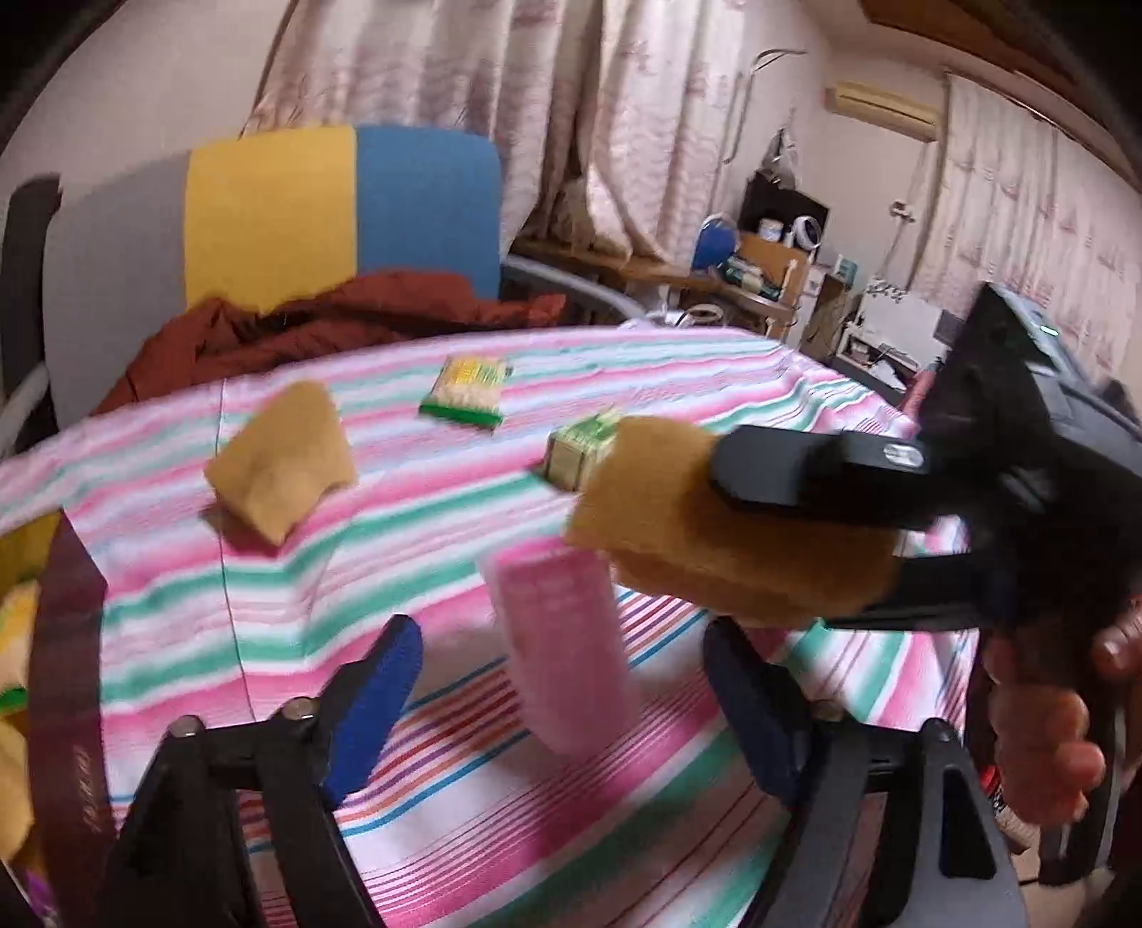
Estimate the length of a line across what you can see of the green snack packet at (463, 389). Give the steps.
Real size ≈ 5.1 cm
Edge pixels: (433, 385), (501, 395)
Apparent size = √((501 − 433)² + (395 − 385)²) = 69 px
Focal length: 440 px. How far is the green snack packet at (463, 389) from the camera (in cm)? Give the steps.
Distance from the camera = focal length × real size ÷ apparent size = 440 × 5.1 ÷ 69 = 32.5 cm
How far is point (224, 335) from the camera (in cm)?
41.0
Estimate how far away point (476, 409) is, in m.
0.30
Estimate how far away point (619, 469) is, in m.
0.09
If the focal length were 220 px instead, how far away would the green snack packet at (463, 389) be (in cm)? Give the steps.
Distance from the camera = focal length × real size ÷ apparent size = 220 × 5.1 ÷ 69 = 16.3 cm
